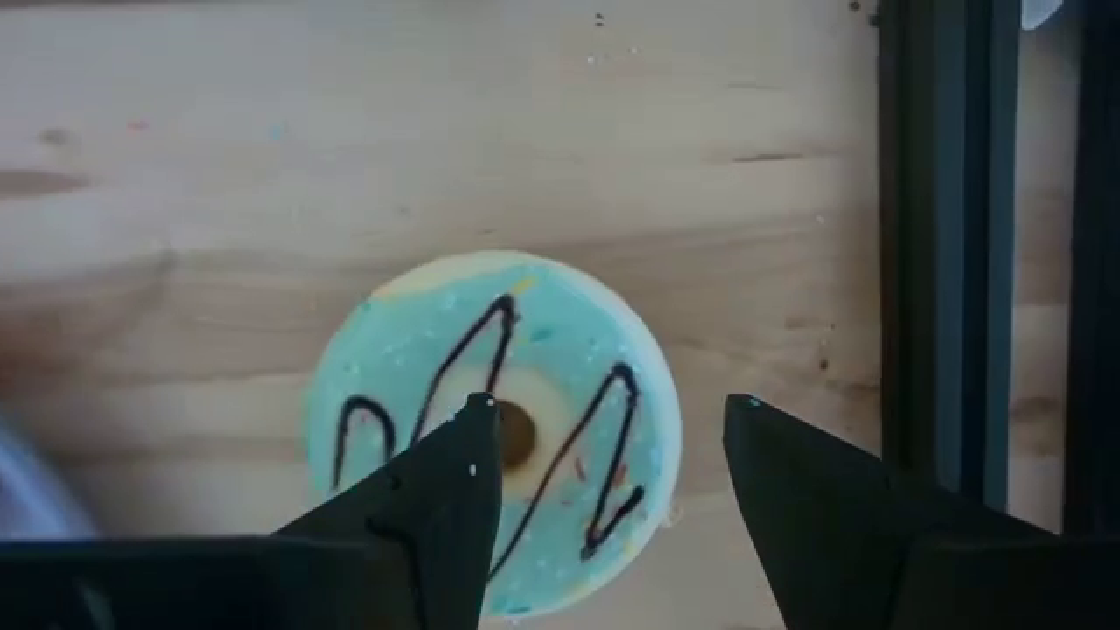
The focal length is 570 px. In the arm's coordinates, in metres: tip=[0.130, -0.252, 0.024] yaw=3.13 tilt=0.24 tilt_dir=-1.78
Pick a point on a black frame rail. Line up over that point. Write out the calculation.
Black frame rail: at (945, 245)
Where the gripper would land: (613, 416)
Error right in the picture: about 0.085 m
Error up in the picture: about 0.034 m
Picture right, in the arm's axes = (cos(yaw), sin(yaw)) = (cos(3.13), sin(3.13)) = (-1.000, 0.012)
Picture up, in the arm's axes = (-sin(yaw), cos(yaw)) = (-0.012, -1.000)
Move = error right * picture right + error up * picture up = 0.085 * (-1.000, 0.012) + 0.034 * (-0.012, -1.000) = (-0.085, -0.033) m
New position = tip + move = (0.130, -0.252) + (-0.085, -0.033) = (0.045, -0.285) m
Distance to move = sqrt((-0.085)^2 + (-0.033)^2) = 0.091 m
Lined up before moving (within 0.02 m)? 0.091 >= 0.02, so no
